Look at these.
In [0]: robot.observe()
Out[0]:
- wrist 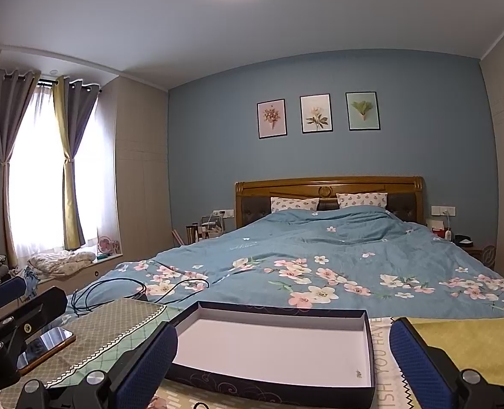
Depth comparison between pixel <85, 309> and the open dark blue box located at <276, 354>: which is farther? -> pixel <85, 309>
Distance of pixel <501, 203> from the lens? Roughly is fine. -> 1.6 meters
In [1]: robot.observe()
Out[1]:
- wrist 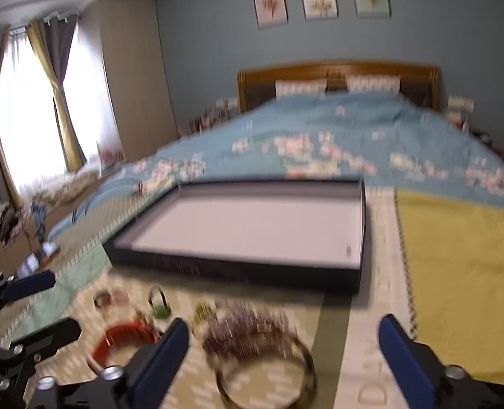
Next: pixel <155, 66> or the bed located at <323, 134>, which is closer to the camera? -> the bed located at <323, 134>
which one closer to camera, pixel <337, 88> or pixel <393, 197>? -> pixel <393, 197>
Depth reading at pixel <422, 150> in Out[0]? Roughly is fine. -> 2.0 meters
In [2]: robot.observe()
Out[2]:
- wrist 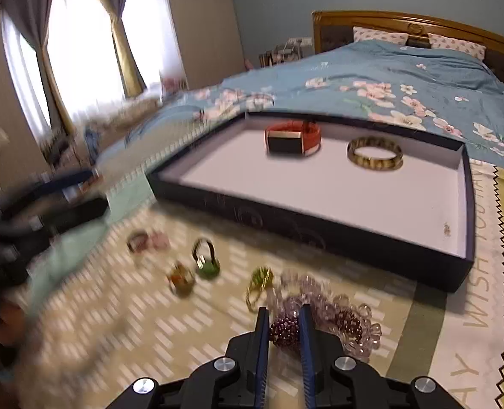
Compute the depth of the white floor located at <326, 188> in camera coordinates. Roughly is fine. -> 0.2 meters
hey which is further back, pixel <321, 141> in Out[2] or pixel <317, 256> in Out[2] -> pixel <321, 141> in Out[2]
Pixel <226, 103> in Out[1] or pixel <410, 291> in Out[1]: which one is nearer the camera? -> pixel <410, 291> in Out[1]
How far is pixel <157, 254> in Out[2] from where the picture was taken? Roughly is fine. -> 0.2 meters
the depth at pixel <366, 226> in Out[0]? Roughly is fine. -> 1.7 meters
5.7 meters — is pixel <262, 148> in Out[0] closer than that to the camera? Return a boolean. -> true
